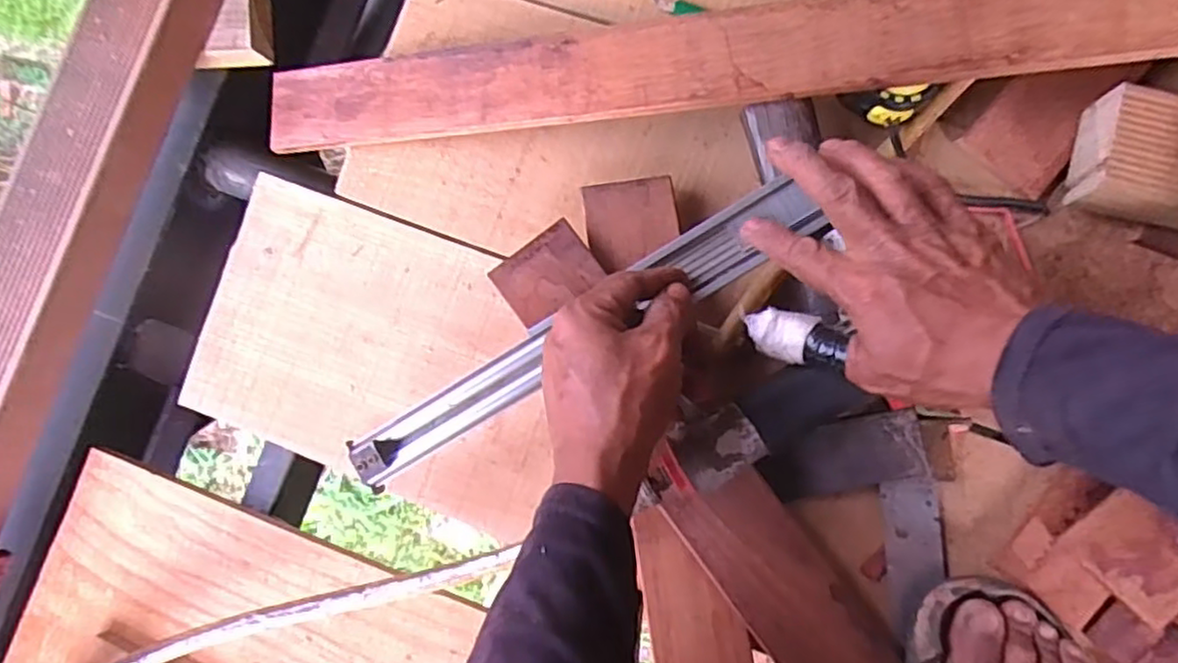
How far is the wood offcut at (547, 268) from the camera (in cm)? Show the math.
Endpoints: (507, 303), (586, 244)
Physical size: about 6.6 cm
Size in the image = sqrt((586 - 507)^2 + (303 - 244)^2) = 99 px
Focal length: about 700 px
Distance from the camera = focal length * physical size / size in the image = 700 * 6.6 / 99 = 46.7 cm
